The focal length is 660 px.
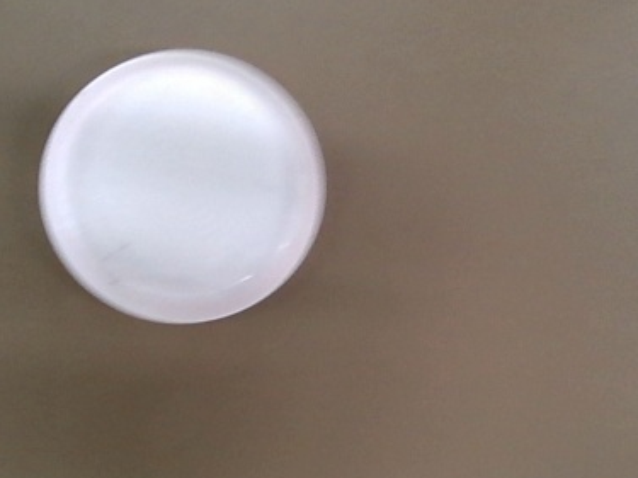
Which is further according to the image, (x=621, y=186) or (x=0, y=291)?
(x=621, y=186)

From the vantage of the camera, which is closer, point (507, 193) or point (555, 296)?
point (507, 193)

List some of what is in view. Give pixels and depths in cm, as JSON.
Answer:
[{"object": "pink plate", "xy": [182, 184], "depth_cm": 45.5}]

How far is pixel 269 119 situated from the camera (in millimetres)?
452

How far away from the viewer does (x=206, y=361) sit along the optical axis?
0.499 metres

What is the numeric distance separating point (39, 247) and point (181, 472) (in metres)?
0.214

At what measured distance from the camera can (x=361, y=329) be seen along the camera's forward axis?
0.521m

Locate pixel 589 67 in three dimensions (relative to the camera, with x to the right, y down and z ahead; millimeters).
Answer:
(199, -126, 499)

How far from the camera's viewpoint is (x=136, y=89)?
0.429 meters

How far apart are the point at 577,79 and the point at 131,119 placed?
323 millimetres

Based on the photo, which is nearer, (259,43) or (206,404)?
(259,43)

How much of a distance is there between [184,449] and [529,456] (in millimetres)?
314

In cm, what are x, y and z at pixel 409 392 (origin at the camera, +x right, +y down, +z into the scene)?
(7.5, 12.9, 54.7)

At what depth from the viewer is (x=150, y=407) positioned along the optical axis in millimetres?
501

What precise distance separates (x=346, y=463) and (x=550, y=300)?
221 mm

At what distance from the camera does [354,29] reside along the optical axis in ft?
1.490

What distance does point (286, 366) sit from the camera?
51.6 cm

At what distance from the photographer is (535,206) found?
52.3 cm
